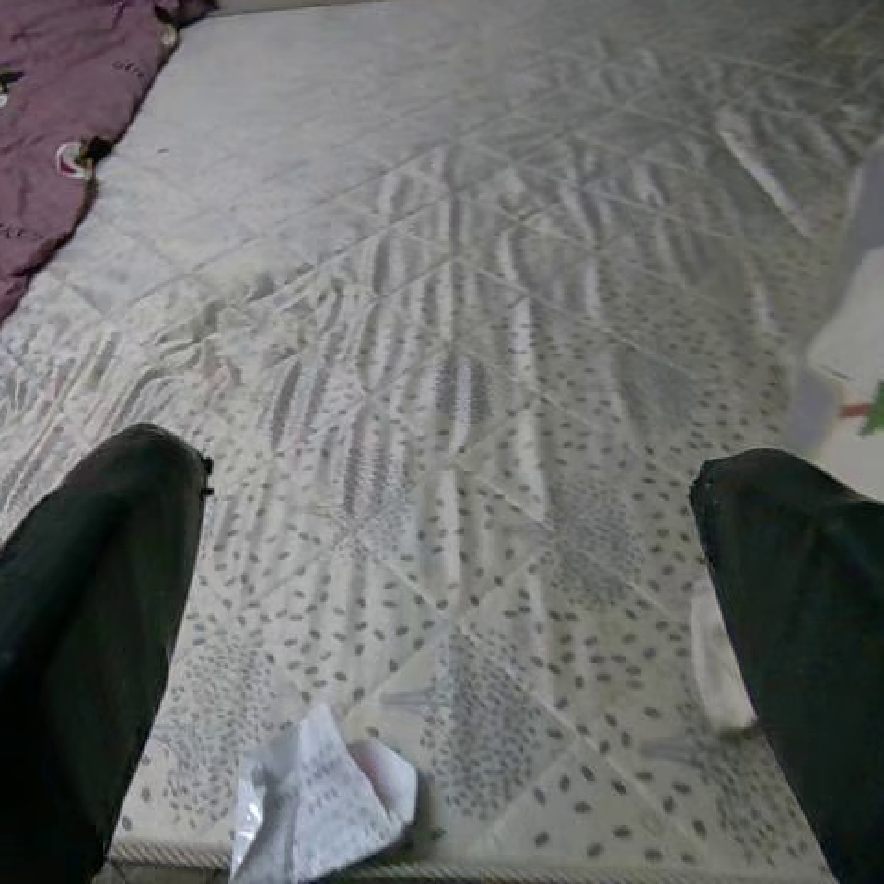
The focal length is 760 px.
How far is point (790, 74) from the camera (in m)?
0.911
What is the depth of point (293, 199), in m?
0.846
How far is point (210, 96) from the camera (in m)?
1.064
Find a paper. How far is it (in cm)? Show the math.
Position in the image: (326, 803)
Endpoints: (236, 792), (417, 792)
Size in the image = 417 - 236 = 181 px
Real size ≈ 9.3 cm
Distance = focal length × real size / size in the image = 760 × 9.3 / 181 = 39.0 cm
